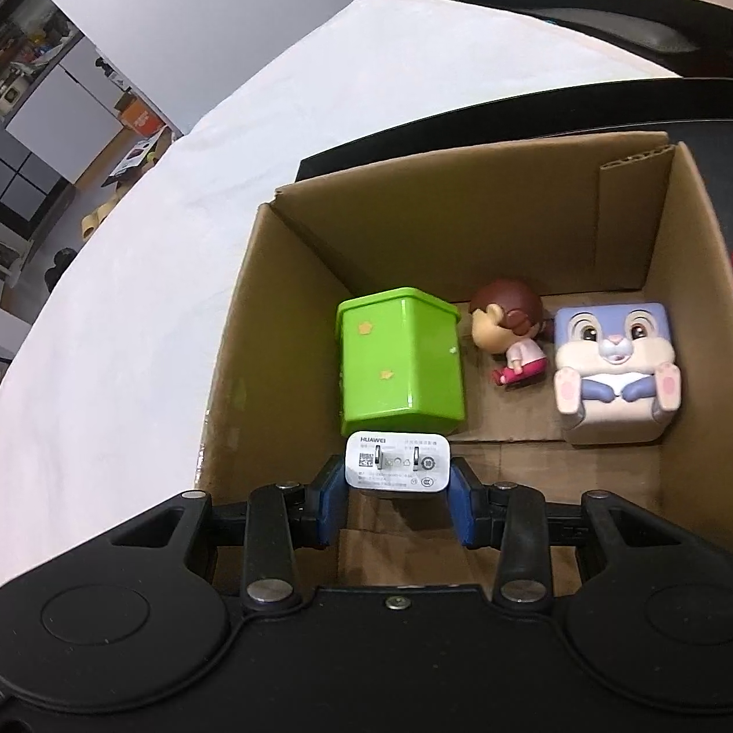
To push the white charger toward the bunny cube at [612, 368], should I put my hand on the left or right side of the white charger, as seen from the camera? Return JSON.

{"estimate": "left"}

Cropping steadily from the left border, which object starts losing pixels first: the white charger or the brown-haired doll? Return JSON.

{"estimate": "the white charger"}

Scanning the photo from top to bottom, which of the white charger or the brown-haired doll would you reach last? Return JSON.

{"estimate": "the white charger"}

